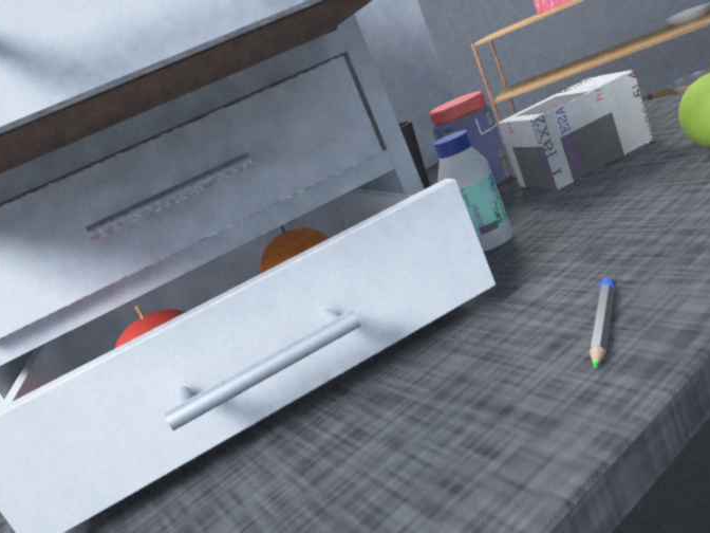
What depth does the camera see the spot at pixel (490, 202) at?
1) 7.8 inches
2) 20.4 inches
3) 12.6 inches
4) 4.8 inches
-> 2
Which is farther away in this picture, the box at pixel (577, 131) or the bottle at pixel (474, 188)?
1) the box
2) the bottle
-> 1
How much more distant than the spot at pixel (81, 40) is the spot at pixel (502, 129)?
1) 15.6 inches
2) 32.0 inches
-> 1
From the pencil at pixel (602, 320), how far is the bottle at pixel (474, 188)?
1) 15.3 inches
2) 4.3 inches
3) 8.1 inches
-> 3
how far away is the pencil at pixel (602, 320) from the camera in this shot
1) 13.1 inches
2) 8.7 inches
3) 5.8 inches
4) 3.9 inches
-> 1
